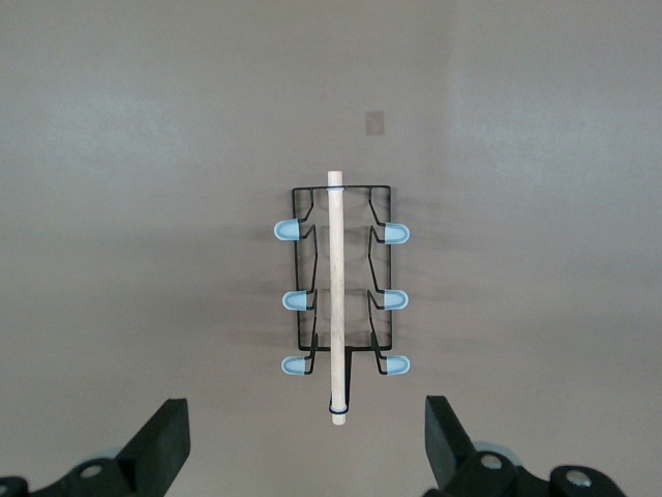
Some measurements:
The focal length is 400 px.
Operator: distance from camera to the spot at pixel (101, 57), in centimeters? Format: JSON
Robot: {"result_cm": 52.9}
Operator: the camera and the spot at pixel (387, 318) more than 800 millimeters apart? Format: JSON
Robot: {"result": false}
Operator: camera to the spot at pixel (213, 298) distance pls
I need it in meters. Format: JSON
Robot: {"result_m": 0.572}
